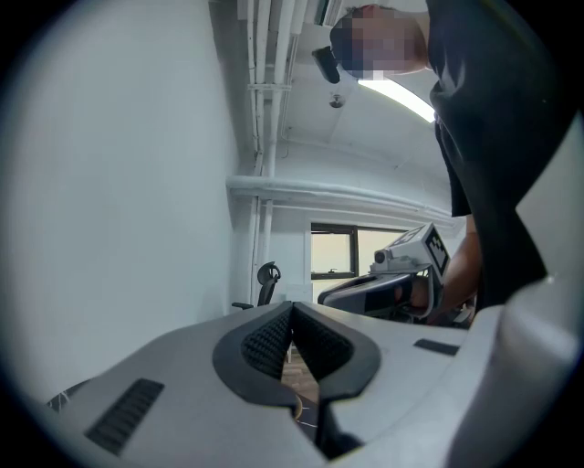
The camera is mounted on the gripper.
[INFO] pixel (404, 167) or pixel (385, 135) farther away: pixel (404, 167)
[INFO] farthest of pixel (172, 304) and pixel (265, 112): pixel (265, 112)
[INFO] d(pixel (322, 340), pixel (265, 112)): 7.4 feet
